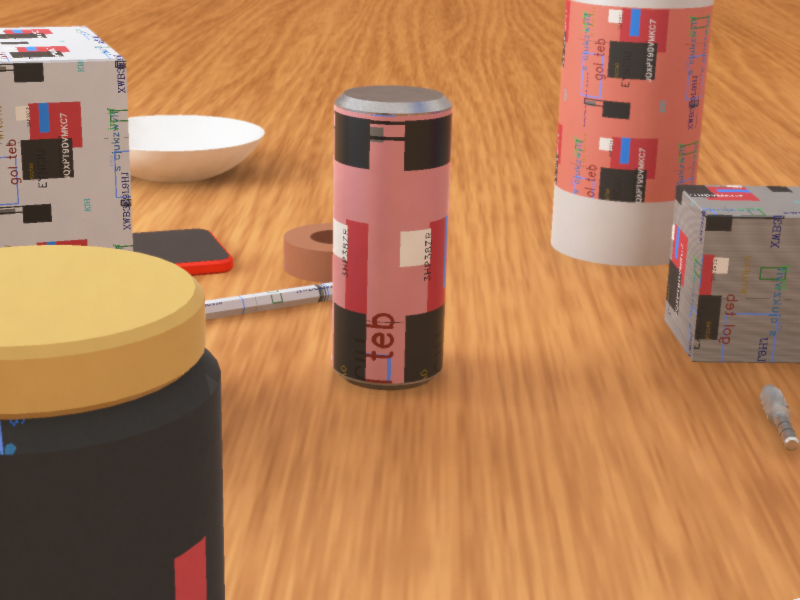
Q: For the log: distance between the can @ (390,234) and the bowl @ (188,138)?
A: Approx. 51.7 cm
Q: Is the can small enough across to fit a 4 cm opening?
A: No
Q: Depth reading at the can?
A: Approx. 60.2 cm
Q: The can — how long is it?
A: Approx. 13.9 cm
